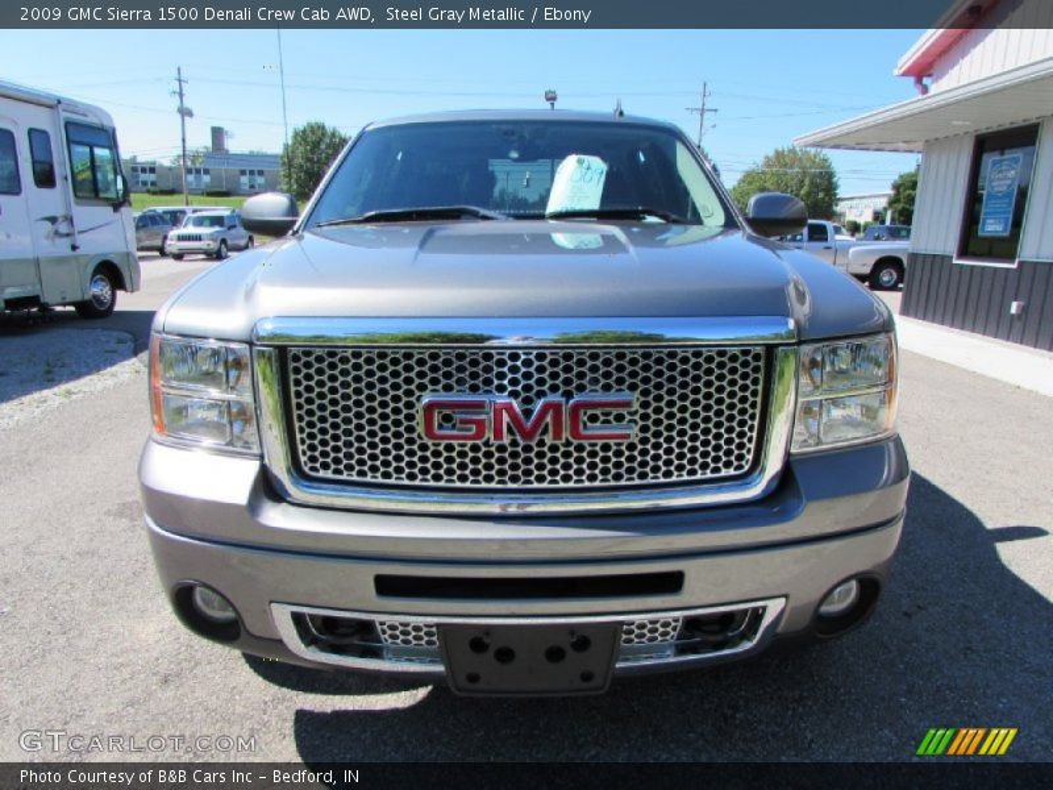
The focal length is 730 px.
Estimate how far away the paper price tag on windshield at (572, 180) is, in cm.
300.8
